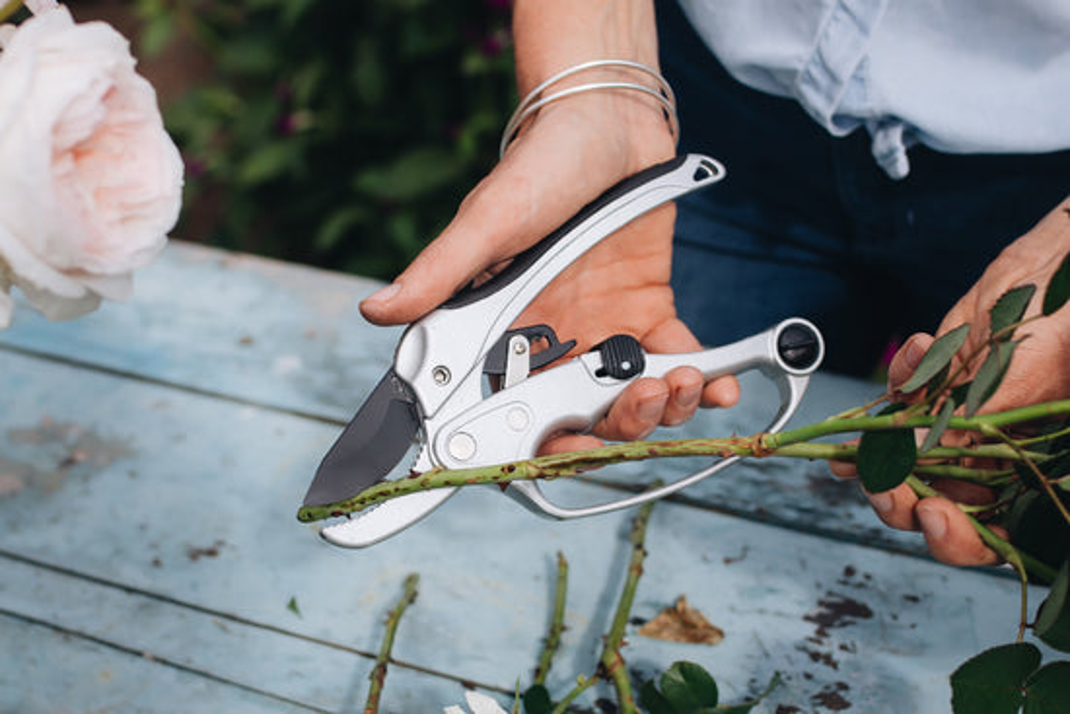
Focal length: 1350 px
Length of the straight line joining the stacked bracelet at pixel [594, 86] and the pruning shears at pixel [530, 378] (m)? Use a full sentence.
As the crow flies, the stacked bracelet at pixel [594, 86] to the pruning shears at pixel [530, 378] is 0.137 metres.
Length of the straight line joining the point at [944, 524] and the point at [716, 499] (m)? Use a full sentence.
As the crow flies, the point at [944, 524] to the point at [716, 499] is 0.138 metres.
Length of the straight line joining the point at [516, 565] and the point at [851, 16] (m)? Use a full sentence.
As the crow flies, the point at [516, 565] to the point at [851, 16] is 0.256 metres.
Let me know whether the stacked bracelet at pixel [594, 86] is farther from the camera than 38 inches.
nope
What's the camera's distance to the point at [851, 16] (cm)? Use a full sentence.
From the viewpoint of this photo, the point at [851, 16] is 53.4 centimetres away.
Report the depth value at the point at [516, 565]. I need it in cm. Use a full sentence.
The depth of the point at [516, 565] is 54.7 centimetres.
